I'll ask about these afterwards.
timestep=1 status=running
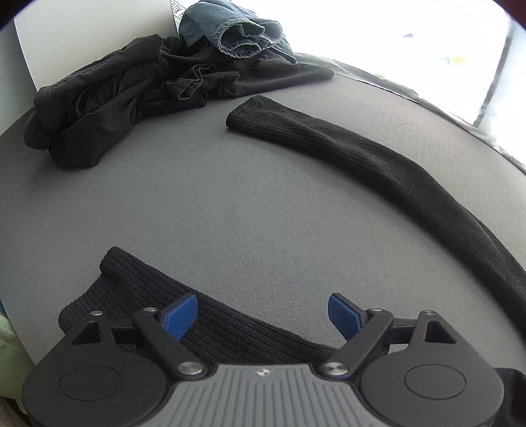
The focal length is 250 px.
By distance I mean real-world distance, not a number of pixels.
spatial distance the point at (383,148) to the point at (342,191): 8.1 cm
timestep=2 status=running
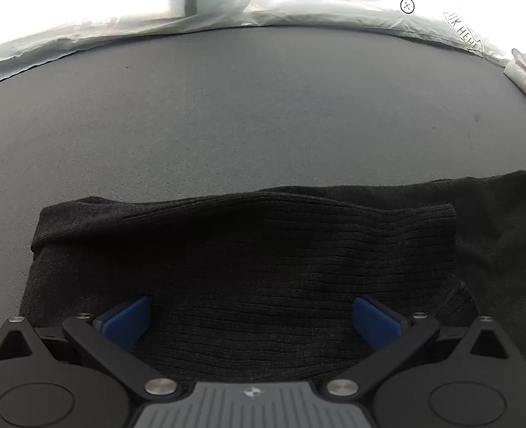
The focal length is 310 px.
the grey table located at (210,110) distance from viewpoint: 24.4 cm
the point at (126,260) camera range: 13.9 cm
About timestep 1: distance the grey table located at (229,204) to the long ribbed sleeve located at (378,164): 17.0 cm
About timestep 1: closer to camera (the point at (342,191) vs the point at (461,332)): the point at (461,332)
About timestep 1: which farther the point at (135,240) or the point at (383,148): the point at (383,148)
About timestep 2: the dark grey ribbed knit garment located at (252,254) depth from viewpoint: 14.7 cm
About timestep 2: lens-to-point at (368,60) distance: 31.8 cm
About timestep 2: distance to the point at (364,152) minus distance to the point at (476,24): -14.4 cm
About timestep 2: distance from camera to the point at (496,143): 26.7 cm
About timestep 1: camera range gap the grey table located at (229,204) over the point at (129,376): 18.7 cm
